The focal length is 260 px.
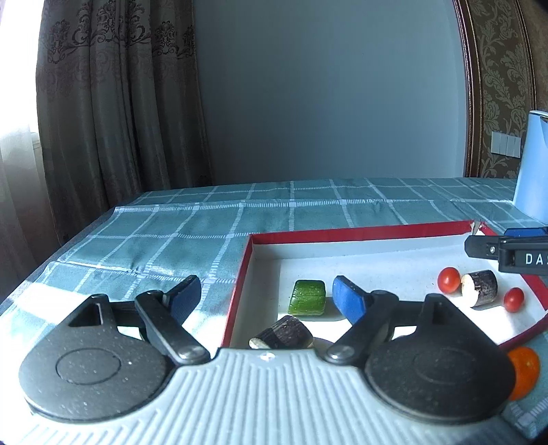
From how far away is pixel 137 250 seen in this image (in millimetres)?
346

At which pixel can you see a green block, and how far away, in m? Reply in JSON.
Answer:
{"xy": [307, 302], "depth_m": 0.206}

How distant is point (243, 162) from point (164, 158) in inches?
16.97

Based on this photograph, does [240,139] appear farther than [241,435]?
Yes

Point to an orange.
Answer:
(524,373)

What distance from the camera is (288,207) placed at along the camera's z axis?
1.490 ft

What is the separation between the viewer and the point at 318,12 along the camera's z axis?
32.94 inches

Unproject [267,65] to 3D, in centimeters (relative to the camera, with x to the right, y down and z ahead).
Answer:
(-0.1, -69.4, 101.9)

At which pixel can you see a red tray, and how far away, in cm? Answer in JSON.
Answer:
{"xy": [356, 233], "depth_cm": 29.2}

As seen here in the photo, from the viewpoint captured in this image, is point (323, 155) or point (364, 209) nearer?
point (364, 209)

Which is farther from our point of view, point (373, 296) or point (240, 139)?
point (240, 139)

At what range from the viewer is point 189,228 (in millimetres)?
405

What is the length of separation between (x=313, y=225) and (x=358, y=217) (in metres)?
0.08

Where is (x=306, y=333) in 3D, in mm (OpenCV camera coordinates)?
(28, 82, 165)

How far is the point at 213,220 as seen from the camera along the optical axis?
42.8 centimetres

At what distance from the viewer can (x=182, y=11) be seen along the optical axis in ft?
3.05

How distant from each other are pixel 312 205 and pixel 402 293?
0.26 m

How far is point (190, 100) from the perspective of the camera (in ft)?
3.77

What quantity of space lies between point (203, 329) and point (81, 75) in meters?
0.85

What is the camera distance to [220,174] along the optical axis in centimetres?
132.5
